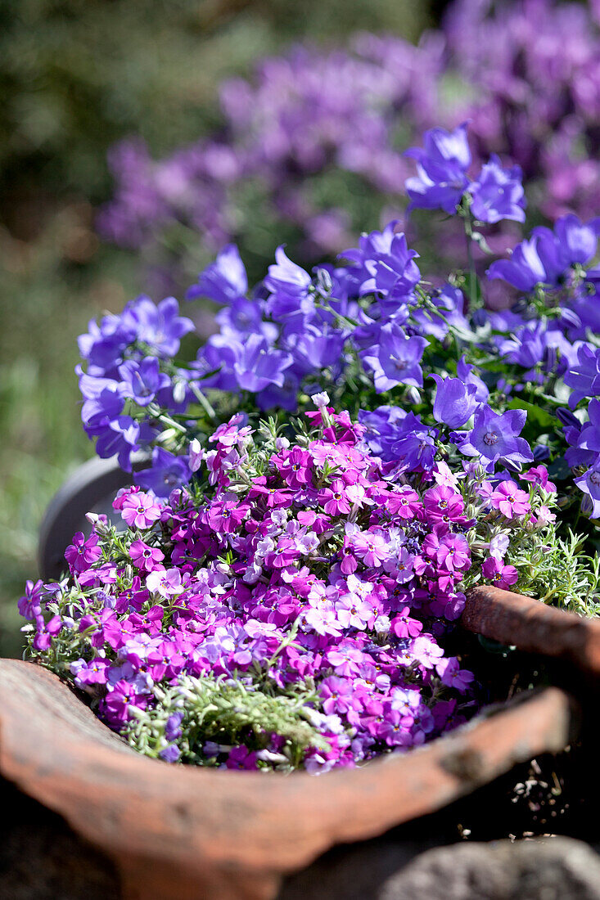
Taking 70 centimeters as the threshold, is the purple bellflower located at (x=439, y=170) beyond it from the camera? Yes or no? No
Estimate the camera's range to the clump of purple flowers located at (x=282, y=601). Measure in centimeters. 45.8 centimeters
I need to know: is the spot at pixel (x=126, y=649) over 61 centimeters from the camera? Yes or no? No
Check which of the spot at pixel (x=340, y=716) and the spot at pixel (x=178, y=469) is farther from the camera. The spot at pixel (x=178, y=469)
